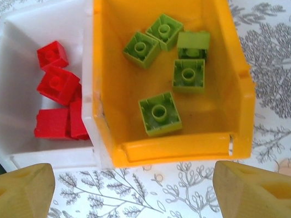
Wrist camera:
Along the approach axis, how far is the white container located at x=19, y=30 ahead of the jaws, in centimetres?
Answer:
19.9 cm
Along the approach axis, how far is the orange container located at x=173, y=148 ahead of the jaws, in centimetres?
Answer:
7.6 cm
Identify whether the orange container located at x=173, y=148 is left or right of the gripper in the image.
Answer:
Right
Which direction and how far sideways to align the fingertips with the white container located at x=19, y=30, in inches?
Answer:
5.4 in left
